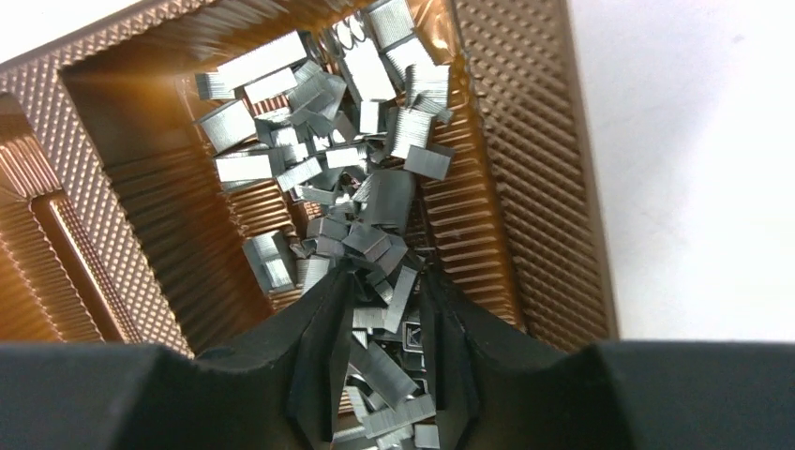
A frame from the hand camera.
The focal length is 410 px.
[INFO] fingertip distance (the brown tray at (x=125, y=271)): 3.2 in
